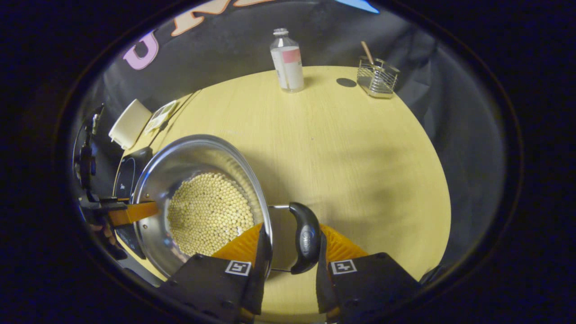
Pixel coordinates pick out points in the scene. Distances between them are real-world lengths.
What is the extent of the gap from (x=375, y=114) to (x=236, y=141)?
0.292m

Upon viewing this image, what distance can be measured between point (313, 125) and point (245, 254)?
0.795ft

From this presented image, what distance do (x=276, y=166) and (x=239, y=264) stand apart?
6.85 inches

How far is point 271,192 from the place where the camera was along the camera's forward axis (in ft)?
0.673

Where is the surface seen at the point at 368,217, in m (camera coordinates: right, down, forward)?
(0.110, 0.081, 0.166)

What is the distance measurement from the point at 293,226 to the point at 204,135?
0.186 metres

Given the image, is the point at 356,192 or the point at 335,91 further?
the point at 335,91

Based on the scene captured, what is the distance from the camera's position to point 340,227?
16.8cm

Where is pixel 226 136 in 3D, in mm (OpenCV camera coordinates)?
(-128, -68, 272)

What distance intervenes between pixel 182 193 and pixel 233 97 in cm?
30.6

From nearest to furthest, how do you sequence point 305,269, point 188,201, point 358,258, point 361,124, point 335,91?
point 358,258, point 305,269, point 188,201, point 361,124, point 335,91

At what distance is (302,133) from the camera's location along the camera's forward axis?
24.6cm

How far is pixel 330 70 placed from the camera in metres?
0.356

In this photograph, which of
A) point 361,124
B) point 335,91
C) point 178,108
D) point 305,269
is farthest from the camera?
point 178,108

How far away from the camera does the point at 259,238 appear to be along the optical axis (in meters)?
0.107

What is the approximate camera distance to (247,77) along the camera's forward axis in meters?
0.399

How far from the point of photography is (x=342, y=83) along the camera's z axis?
311 millimetres

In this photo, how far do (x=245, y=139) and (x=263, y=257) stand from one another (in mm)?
229

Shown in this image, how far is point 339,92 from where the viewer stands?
29.3 centimetres

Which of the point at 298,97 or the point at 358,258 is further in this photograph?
the point at 298,97

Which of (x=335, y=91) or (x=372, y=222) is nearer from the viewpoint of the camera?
(x=372, y=222)

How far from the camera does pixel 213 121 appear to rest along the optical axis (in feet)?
0.996

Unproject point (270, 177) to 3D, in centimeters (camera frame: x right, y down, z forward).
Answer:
(-2.7, 2.1, 21.6)
